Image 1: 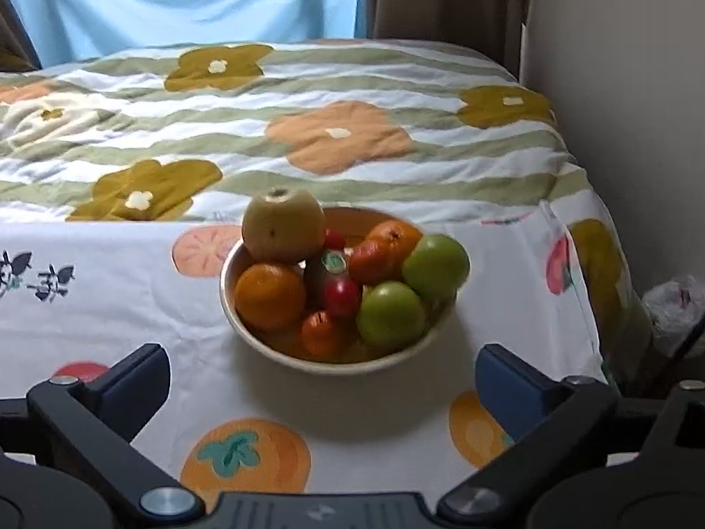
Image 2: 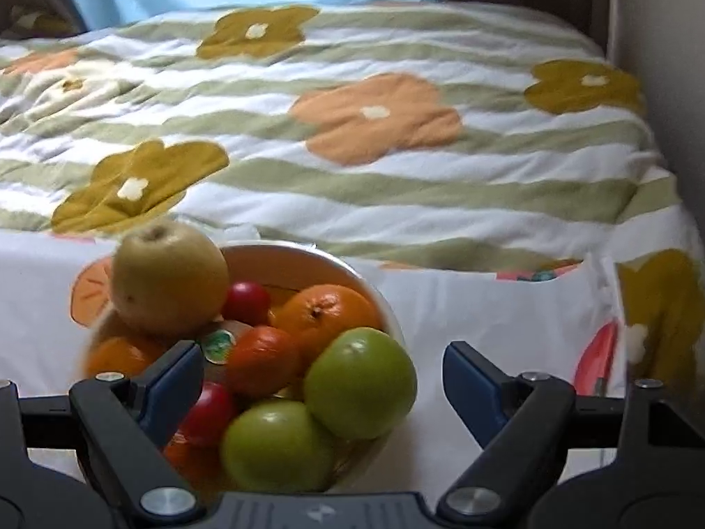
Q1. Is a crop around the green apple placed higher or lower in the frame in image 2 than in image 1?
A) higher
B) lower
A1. B

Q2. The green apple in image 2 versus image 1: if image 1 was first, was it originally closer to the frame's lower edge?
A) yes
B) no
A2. B

